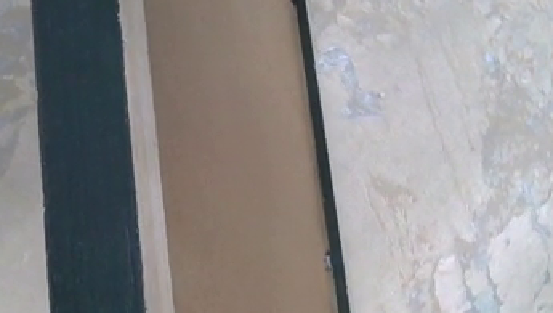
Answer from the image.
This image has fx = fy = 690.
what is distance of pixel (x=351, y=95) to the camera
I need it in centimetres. The z-distance from the camera to pixel (x=351, y=95) is 49.7 centimetres.
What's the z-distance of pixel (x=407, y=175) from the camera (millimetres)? Pixel (x=407, y=175) is at a depth of 493 millimetres.
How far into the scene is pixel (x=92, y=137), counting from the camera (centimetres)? Pixel (x=92, y=137) sits 12.8 centimetres from the camera.
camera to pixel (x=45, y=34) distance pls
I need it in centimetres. Pixel (x=45, y=34) sits 13.4 centimetres from the camera.
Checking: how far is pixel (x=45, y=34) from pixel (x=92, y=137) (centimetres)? The distance from pixel (x=45, y=34) to pixel (x=92, y=137) is 2.4 centimetres.
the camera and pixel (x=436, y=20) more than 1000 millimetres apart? no
